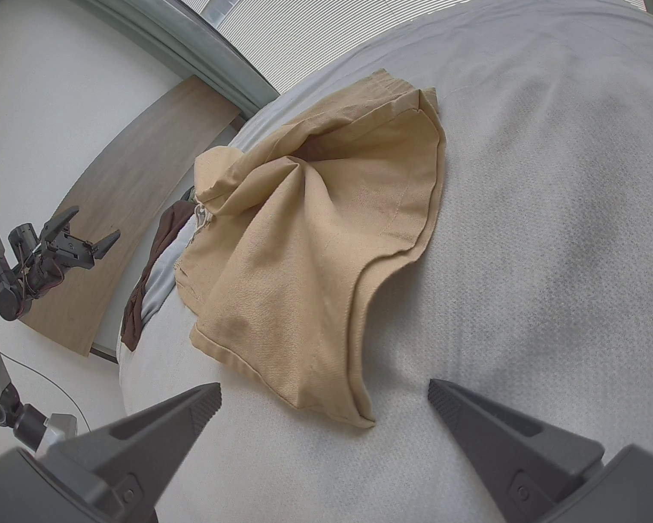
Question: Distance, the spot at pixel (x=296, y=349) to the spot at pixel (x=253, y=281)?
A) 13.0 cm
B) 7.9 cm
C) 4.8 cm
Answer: C)

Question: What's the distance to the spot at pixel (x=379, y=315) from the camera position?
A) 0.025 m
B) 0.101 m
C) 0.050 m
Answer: B)

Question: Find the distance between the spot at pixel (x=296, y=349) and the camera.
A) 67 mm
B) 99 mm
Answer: B)

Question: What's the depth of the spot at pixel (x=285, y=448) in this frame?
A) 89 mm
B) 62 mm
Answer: A)

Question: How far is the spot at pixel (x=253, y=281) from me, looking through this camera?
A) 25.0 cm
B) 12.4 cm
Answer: B)

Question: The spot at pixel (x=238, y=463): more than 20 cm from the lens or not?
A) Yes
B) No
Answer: B)

